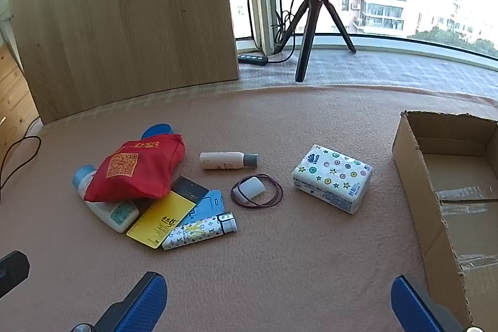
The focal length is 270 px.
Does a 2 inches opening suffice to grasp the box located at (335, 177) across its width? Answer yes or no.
No.
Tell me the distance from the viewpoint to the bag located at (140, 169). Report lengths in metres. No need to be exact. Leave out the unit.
0.27
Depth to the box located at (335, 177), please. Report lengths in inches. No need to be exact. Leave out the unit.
11
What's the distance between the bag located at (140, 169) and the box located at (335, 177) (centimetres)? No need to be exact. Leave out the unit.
21
